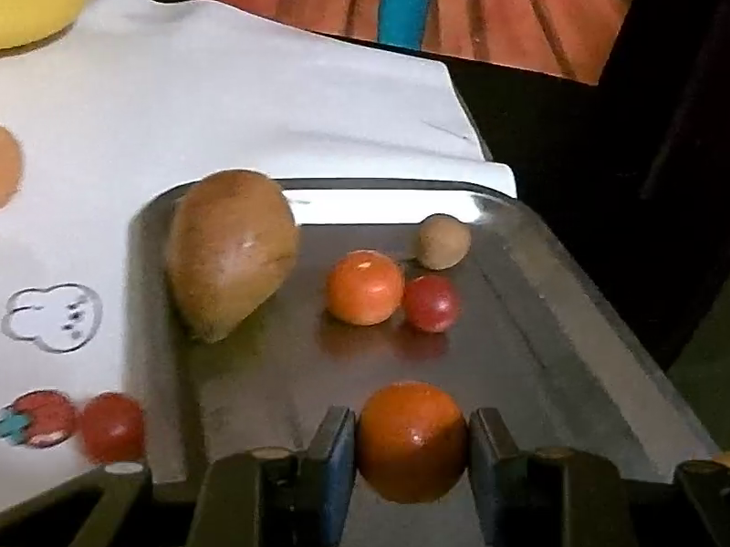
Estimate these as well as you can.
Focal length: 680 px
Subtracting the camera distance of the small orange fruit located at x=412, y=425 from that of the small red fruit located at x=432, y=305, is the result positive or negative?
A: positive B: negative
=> A
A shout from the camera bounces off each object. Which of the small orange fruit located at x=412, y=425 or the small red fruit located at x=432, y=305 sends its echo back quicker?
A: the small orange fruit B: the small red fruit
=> A
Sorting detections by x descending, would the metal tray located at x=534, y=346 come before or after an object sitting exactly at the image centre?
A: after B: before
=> B
